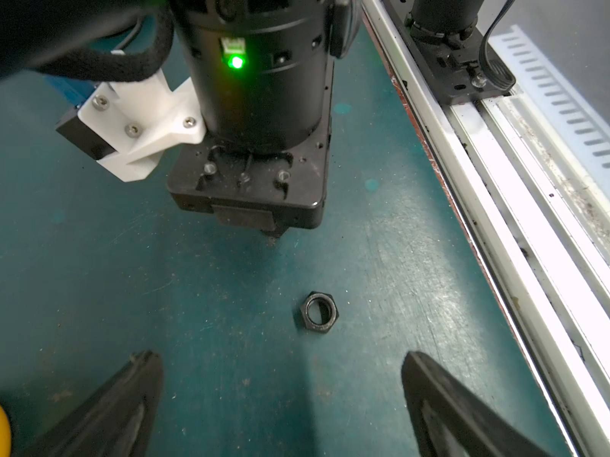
Which is nearer in depth, the spot at pixel (204,378) or the spot at pixel (61,128)? Format: JSON
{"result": "spot at pixel (61,128)"}

camera to the black nut @ (320,313) distance pls
[inches] Format: JSON
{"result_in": 7.2}

Depth difference? the spot at pixel (580,98) vs. the spot at pixel (152,357). [inches] Format: JSON
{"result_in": 6.4}

